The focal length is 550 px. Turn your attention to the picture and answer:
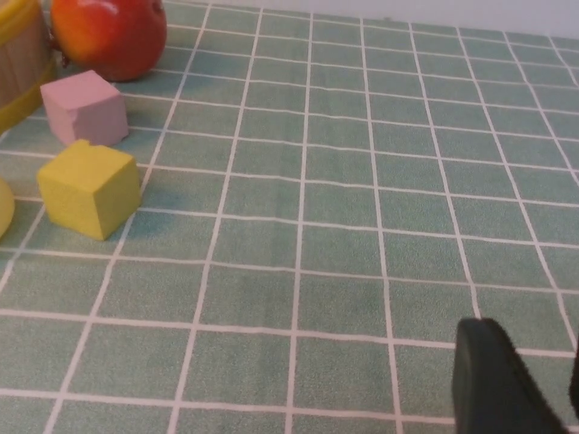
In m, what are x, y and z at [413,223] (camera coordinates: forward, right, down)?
(0.329, 0.075, 0.004)

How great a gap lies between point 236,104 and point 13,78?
0.145 m

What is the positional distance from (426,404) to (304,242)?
0.366 feet

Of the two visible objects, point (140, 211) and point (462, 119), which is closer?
point (140, 211)

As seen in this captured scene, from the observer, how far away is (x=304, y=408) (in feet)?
0.779

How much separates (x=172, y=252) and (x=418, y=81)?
271mm

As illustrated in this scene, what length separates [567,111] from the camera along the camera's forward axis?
17.30 inches

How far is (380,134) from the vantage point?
1.306 ft

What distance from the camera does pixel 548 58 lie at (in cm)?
50.7

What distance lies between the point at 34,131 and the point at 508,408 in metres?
0.366

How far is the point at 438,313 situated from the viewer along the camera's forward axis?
0.917ft

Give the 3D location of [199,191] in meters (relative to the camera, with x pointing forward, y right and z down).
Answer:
(0.339, -0.055, -0.015)

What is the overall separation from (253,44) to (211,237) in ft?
0.783

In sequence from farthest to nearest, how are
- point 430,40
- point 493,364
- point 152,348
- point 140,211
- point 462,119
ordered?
point 430,40 > point 462,119 > point 140,211 > point 152,348 > point 493,364

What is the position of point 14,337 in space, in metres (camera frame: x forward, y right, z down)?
(0.257, -0.125, 0.055)

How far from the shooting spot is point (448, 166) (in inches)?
14.72

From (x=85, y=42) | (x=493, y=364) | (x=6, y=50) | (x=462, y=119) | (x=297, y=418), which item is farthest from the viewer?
(x=462, y=119)

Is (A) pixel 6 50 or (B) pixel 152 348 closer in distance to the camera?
(B) pixel 152 348

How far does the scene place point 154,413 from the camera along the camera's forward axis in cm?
23.3

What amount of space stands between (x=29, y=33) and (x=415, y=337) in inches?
12.19

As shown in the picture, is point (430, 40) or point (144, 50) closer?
point (144, 50)

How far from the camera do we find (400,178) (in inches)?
14.23

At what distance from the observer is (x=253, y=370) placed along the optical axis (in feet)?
0.820
